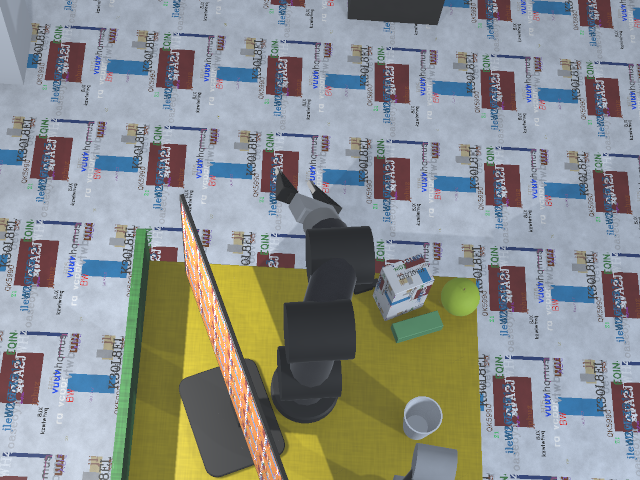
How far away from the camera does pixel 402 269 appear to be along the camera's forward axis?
7.514ft

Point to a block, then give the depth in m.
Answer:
[416,326], 2.380 m

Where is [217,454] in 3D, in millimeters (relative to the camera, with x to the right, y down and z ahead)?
(-208, 435, 2252)

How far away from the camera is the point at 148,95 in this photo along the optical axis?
357.2cm

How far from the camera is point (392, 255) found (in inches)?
134.17

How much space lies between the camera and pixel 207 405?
2.292 metres

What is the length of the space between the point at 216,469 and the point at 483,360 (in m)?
1.264

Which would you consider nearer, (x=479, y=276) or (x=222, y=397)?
(x=222, y=397)

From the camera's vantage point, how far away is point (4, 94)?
3.531 metres

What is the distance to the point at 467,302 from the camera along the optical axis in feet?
7.767

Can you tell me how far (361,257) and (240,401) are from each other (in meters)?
0.342

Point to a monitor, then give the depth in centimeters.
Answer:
[211,389], 230.6 centimeters

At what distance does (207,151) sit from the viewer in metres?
3.505

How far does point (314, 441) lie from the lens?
2.289 m

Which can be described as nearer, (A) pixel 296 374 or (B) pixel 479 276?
(A) pixel 296 374

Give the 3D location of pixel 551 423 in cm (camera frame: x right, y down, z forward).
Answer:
(67.2, 53.3, 322.8)

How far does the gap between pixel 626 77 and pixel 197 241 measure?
2.288 meters

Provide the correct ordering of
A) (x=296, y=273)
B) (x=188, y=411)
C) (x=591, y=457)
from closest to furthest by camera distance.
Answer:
(x=188, y=411), (x=296, y=273), (x=591, y=457)

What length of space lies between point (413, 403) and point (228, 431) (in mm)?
382
